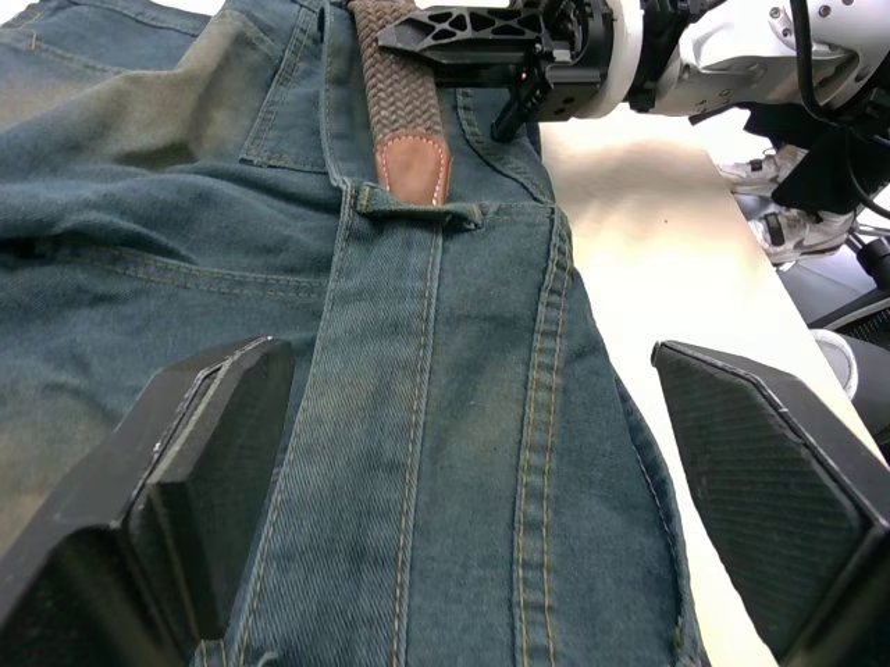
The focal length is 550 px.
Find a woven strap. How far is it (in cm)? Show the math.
Position in the image: (412, 153)
Edge pixels: (369, 106), (436, 95)
Size in the image = √((436 - 369)² + (106 - 95)²) = 68 px
True size ≈ 3.0 cm
Depth = focal length · true size / size in the image = 550 · 3.0 / 68 = 24.3 cm
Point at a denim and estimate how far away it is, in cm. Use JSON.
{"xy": [470, 507], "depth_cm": 16.7}
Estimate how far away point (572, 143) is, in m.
0.324
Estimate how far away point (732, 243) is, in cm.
28.7
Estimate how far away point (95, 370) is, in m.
0.157
